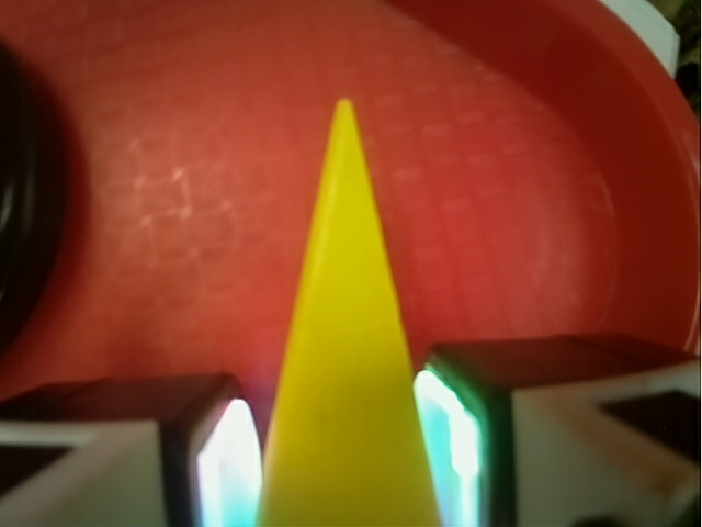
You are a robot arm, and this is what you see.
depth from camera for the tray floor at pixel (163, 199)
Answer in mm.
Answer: Around 69 mm.
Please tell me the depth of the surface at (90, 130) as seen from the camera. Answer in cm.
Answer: Around 7.0 cm.
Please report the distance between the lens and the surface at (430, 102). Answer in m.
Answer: Around 0.074 m.
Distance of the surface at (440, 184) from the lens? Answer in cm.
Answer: Around 7.2 cm.
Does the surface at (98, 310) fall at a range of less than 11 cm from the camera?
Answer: Yes.
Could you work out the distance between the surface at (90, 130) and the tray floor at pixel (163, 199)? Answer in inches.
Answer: Around 0.9 in.
